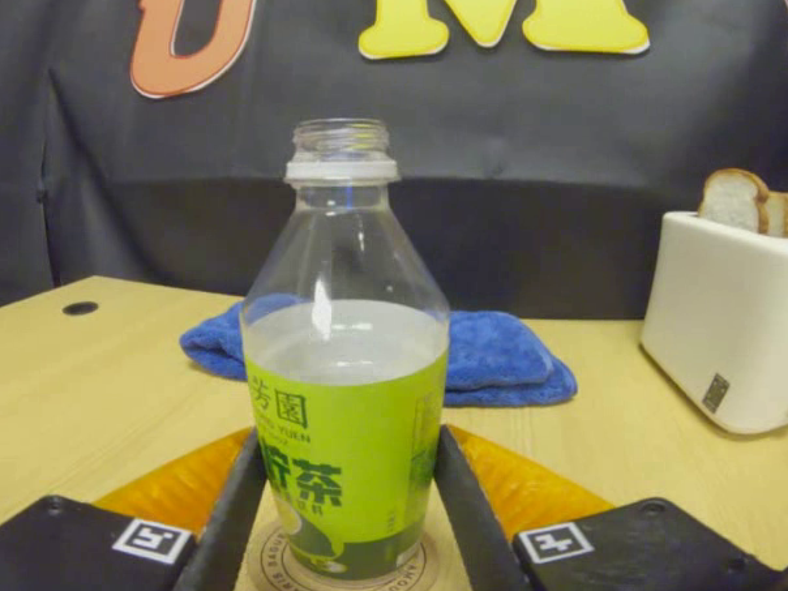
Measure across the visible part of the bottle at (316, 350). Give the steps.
True size ~ 5.5 cm
Edges: (244, 350), (446, 350)
Size in the image = 446 - 244 = 202 px
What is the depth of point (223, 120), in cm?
55.5
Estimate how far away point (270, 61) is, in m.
0.52
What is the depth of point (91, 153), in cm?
68.6
